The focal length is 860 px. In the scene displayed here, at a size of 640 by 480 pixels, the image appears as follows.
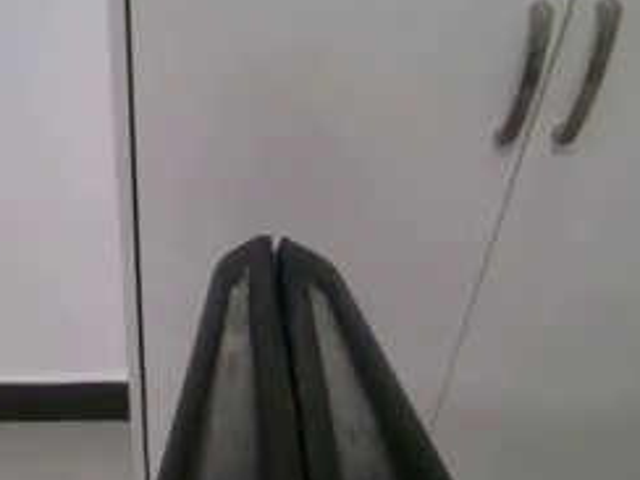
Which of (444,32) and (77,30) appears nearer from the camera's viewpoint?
(444,32)

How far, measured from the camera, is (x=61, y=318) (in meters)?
1.093

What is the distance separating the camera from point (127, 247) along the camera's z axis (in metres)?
0.600

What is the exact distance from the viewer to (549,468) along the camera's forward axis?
3.009ft

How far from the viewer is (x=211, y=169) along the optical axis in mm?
591

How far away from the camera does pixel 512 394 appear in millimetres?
824

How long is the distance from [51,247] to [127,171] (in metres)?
0.492

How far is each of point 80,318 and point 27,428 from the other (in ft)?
0.706

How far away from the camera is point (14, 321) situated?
3.554 feet

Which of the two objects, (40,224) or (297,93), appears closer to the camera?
(297,93)

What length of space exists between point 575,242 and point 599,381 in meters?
0.190

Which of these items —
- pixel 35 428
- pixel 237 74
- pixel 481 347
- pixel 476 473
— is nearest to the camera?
pixel 237 74

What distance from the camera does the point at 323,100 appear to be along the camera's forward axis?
57.5 cm

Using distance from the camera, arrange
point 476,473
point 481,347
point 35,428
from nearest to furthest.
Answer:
point 481,347 < point 476,473 < point 35,428

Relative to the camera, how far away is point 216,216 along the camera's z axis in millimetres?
621

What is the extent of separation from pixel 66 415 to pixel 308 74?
31.97 inches

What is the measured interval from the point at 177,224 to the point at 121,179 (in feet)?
0.195

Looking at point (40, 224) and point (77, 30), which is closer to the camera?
point (77, 30)

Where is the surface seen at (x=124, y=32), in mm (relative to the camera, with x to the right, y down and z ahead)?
(-113, -118, 492)

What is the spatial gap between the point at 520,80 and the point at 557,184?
10.1cm

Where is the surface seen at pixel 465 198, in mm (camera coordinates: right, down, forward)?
(103, -29, 654)

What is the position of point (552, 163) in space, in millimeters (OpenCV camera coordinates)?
(161, -53, 645)

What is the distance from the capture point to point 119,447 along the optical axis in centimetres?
117.9
